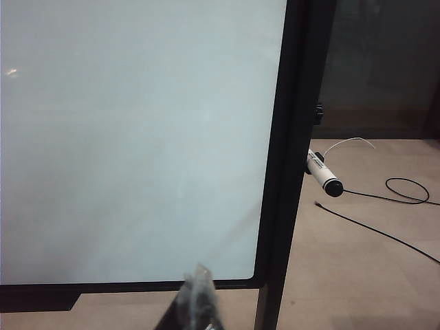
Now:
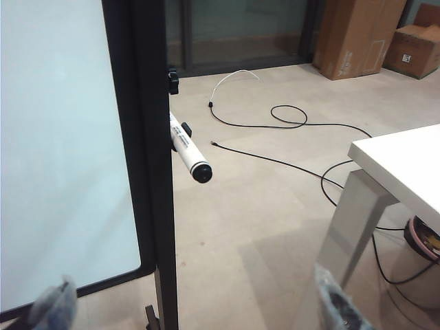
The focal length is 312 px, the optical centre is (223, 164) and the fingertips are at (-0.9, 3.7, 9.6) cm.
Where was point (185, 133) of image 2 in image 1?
[318, 159]
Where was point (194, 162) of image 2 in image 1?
[327, 178]
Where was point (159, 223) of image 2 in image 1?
[279, 237]
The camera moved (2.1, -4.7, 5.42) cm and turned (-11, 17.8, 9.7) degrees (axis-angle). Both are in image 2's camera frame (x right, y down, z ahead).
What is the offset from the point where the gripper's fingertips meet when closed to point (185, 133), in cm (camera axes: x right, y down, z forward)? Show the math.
In image 1: (318, 159)
Lens distortion: small
Without the rotation = (318, 159) rotated by (11, -17.8, -9.7) degrees = (212, 92)
Parallax in y = 92 - 133 = -41 px
Pixels from centre = 92 - 164 = -72 px
Depth = (focal length · move down - pixels from centre · move ahead) / parallax = (312 · (-4.7) - (-72) · 5.42) / (-41) = (-1466.4 - (-390.24)) / (-41) = -1076.16 / (-41) = 26.2 cm
Right of the camera = (x - centre x) · depth / focal length = (185 - 223) · 26.2 / 312 = -3.2 cm
Down from the camera = (y - centre y) · depth / focal length = (133 - 164) · 26.2 / 312 = -2.6 cm
From the fingertips = (right, down, depth) - fingertips = (-3.2, -2.6, 26.2) - (-0.9, 3.7, 9.6) = (-2.3, -6.3, 16.6) cm
Between the fingers? no
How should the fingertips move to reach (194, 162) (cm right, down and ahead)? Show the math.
In image 1: (327, 178)
Lens distortion: small
Without the rotation = (327, 178) rotated by (11, -17.8, -9.7) degrees = (223, 109)
Parallax in y = 109 - 162 = -53 px
Pixels from centre = 109 - 164 = -55 px
Depth = (focal length · move down - pixels from centre · move ahead) / parallax = (312 · (-4.7) - (-55) · 5.42) / (-53) = (-1466.4 - (-298.1)) / (-53) = -1168.3 / (-53) = 22.0 cm
Right of the camera = (x - centre x) · depth / focal length = (194 - 223) · 22.0 / 312 = -2.0 cm
Down from the camera = (y - centre y) · depth / focal length = (162 - 164) · 22.0 / 312 = -0.1 cm
From the fingertips = (right, down, depth) - fingertips = (-2.0, -0.1, 22.0) - (-0.9, 3.7, 9.6) = (-1.1, -3.8, 12.4) cm
Between the fingers? no
